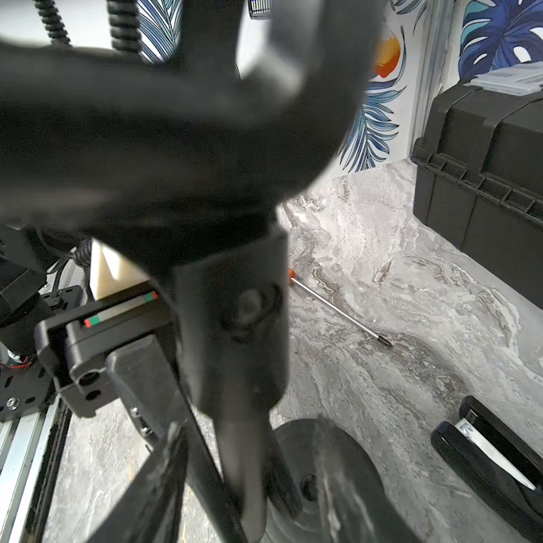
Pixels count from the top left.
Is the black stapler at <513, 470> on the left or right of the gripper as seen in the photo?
Right.

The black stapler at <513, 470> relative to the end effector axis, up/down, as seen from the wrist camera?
136 millimeters down.

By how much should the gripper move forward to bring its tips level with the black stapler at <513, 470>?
~75 millimeters.

